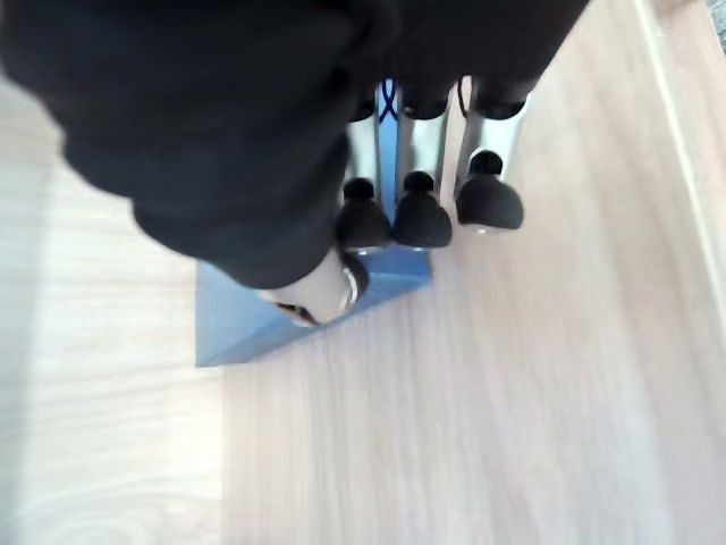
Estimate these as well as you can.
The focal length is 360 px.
Input: Tell which is farther away: the spot at pixel x=72, y=24 or the spot at pixel x=50, y=241.
Output: the spot at pixel x=50, y=241
Input: Estimate how far from the lens the spot at pixel x=28, y=495 is. A rough figure will do.
Output: 31 cm
Input: Now find how far the spot at pixel x=48, y=378 is from the spot at pixel x=315, y=298. A rough figure will do.
Output: 37 cm
Input: What is the depth value of the spot at pixel x=202, y=489? A rough figure will do.
Output: 37 cm
Input: Between the spot at pixel x=354, y=60 and the spot at pixel x=50, y=241, how far is it? A rough figure will do.
Output: 43 cm
Input: Compute the depth of the spot at pixel x=354, y=60 in camera coordinates. A rough figure will do.
Output: 6 cm
